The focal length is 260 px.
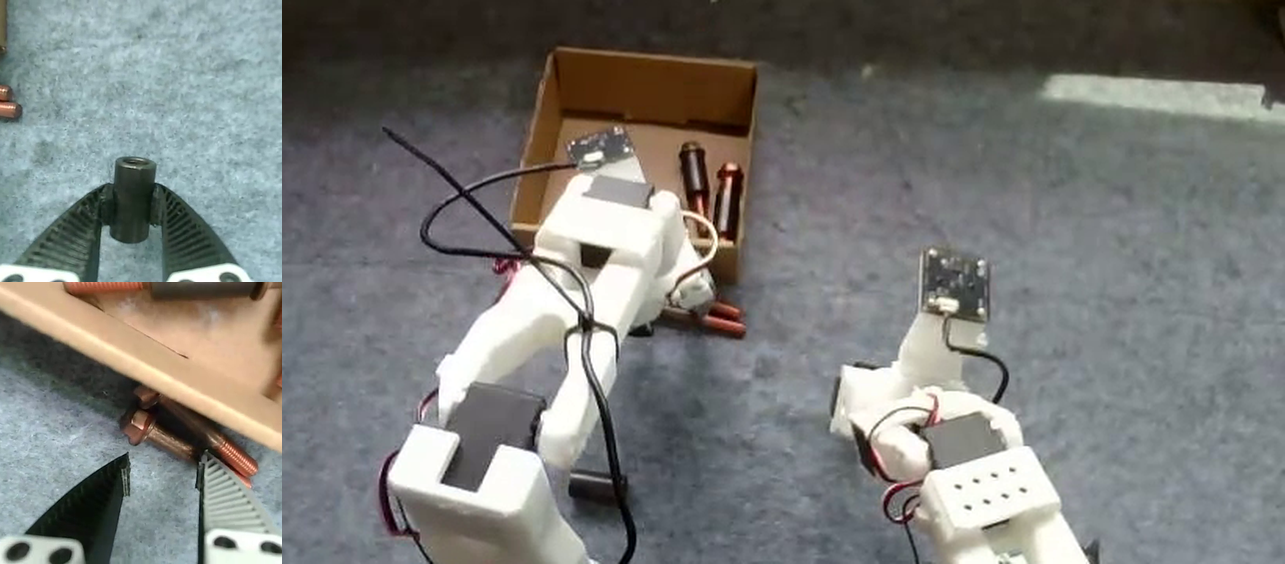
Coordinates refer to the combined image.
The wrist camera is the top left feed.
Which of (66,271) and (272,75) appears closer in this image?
(66,271)

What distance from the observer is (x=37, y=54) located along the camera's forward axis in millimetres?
163

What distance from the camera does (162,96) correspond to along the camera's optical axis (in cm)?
14.4

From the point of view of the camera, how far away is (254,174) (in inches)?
5.21

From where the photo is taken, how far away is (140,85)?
0.15 meters

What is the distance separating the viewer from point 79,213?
10.1cm

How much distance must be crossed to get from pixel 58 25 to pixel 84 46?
0.02m

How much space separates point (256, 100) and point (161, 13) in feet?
0.23

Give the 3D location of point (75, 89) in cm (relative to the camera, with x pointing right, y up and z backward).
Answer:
(-3.8, 3.0, -15.6)

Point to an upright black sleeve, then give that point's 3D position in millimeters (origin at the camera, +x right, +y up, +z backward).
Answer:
(133, 174), at (-3, -14, -109)

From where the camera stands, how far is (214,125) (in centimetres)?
13.7

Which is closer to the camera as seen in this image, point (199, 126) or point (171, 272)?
point (171, 272)

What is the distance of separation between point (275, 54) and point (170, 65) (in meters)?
0.05

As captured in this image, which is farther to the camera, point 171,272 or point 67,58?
point 67,58

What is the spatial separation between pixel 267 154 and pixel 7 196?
0.15 metres

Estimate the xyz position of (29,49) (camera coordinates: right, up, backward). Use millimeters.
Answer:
(-69, 56, -165)

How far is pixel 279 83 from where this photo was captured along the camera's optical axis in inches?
5.16

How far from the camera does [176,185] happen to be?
0.463 ft
